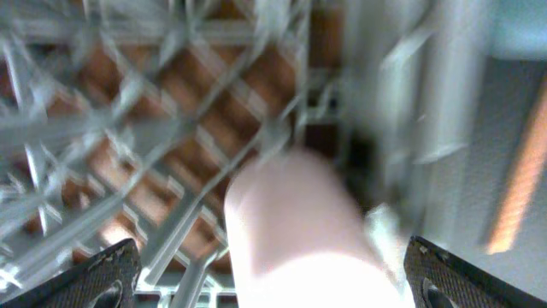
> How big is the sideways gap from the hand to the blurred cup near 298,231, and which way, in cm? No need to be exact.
right by 1 cm
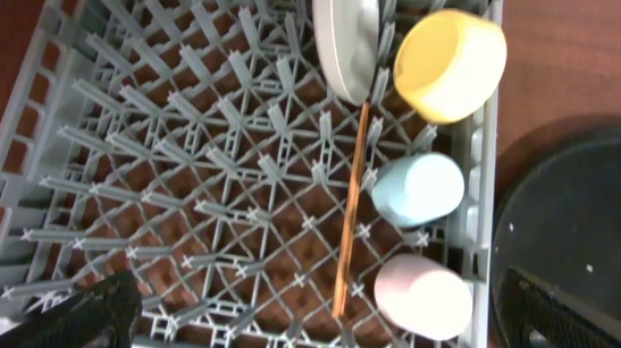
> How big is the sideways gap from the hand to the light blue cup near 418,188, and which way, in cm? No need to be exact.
right by 9 cm
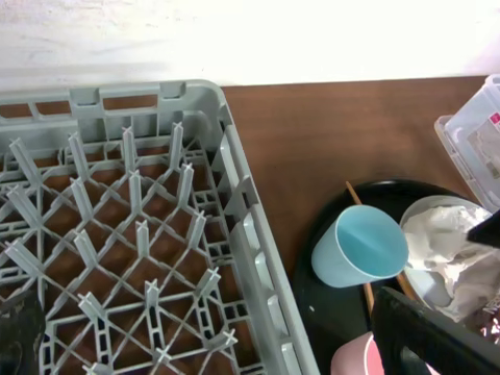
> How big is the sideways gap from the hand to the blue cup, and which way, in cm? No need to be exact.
right by 16 cm
